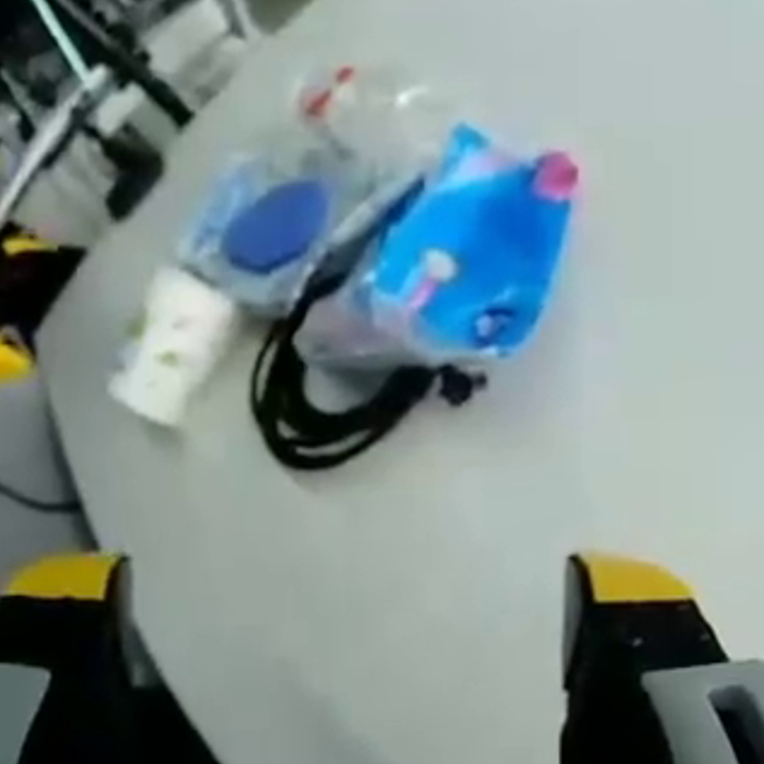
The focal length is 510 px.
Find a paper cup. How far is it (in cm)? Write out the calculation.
Pixel: (169, 345)
Endpoints: (138, 331), (210, 370)
Span in the image = √((210 − 138)² + (370 − 331)²) = 82 px
Real span ≈ 4.8 cm
Distance = focal length × real span ÷ span in the image = 510 × 4.8 ÷ 82 = 29.9 cm
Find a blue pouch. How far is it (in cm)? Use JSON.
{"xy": [468, 261], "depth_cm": 20.8}
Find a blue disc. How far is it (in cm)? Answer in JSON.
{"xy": [273, 222], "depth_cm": 33.1}
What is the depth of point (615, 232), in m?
0.200
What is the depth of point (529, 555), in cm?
15.7
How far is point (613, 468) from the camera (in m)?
0.155
